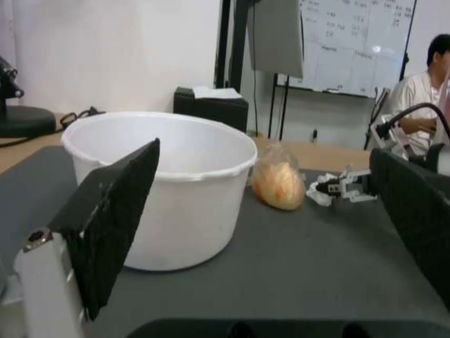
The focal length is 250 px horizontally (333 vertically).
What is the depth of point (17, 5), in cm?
66.0
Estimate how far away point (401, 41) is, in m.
2.987
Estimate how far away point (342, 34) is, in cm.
285.0
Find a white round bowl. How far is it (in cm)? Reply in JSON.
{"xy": [165, 184], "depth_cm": 23.1}
